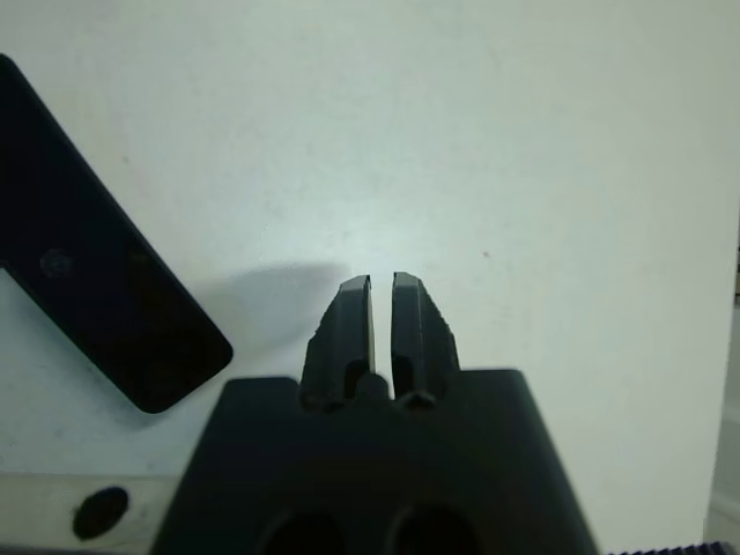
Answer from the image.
(1) How much distance separates the camera from the spot at pixel column 22, row 39 in inches? Digits only.
Solution: 3.2
(2) From the camera's point of view, which is nearer: the spot at pixel column 89, row 426 or the spot at pixel column 585, row 175?
Solution: spot at pixel column 89, row 426
(3) Please identify which of the spot at pixel column 241, row 238 and the spot at pixel column 527, row 352 is nearest the camera.
Solution: spot at pixel column 241, row 238
(4) From where this photo was taken, how far away is the spot at pixel column 649, row 103 in inches? Digits only.
Solution: 9.4
(5) Say how far the spot at pixel column 585, row 175 is from the spot at pixel column 241, row 238. In inches, please. Digits only.
Solution: 8.1
(6) Tell me the distance between the spot at pixel column 649, row 103 and the spot at pixel column 556, row 377. In inches, please. Digits only.
Solution: 8.1
(7) How far from the camera would you say the spot at pixel column 556, row 377 is in inches? Digits only.
Solution: 8.8
